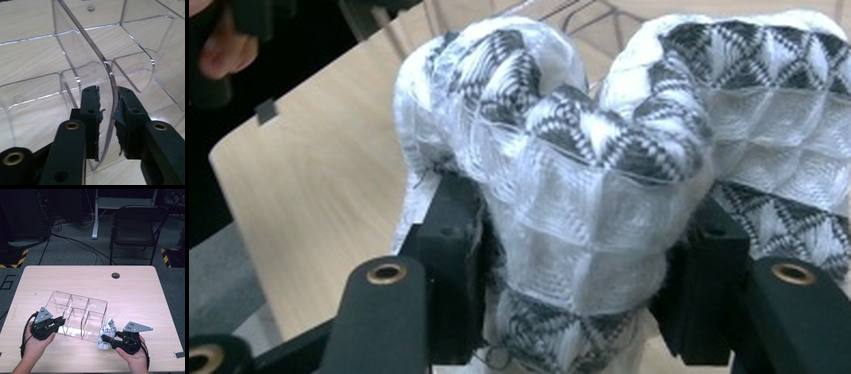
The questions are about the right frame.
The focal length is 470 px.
distance from camera to pixel (621, 31)? Roughly is fine.
=> 14 in, roughly.
depth of pixel (772, 140)
Roughly is fine.
=> Roughly 3 in from the viewpoint.
How far off is pixel (800, 209) from whoever took this picture? Roughly is fine.
=> Depth: 4 in.
